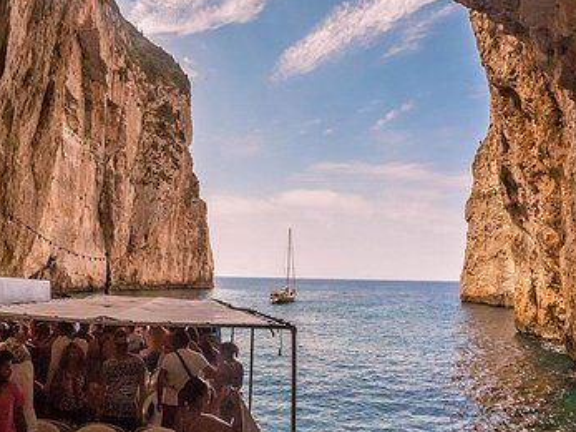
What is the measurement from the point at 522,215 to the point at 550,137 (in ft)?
32.8

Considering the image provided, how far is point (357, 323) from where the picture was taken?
53.9 metres

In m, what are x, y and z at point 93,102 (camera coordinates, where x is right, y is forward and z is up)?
(-17.08, 42.01, 9.92)

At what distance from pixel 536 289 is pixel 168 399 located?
33.3 meters

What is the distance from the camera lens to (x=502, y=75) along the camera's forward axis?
2569 centimetres

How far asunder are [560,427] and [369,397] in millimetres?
6391

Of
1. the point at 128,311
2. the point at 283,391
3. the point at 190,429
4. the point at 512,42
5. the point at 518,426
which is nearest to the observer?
the point at 190,429

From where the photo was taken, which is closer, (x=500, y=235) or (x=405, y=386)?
(x=405, y=386)

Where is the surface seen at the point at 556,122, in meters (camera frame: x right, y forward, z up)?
(11.05, 24.32, 3.86)

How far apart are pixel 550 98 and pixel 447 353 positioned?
15874mm

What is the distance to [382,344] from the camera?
1458 inches

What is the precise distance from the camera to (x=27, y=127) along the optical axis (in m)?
19.1

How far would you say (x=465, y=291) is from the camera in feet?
254

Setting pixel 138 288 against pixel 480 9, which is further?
pixel 138 288

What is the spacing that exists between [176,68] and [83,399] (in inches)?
2844

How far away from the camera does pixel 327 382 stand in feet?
73.1

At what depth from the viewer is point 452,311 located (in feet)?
240

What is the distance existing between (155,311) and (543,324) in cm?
3497

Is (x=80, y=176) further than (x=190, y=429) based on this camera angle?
Yes

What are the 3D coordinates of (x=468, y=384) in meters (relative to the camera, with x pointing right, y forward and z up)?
(7.14, 21.89, -6.98)

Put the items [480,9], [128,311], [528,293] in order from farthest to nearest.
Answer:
[528,293] > [480,9] > [128,311]

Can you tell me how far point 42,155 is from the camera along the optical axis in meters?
21.0

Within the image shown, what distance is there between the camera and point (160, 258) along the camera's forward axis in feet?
221
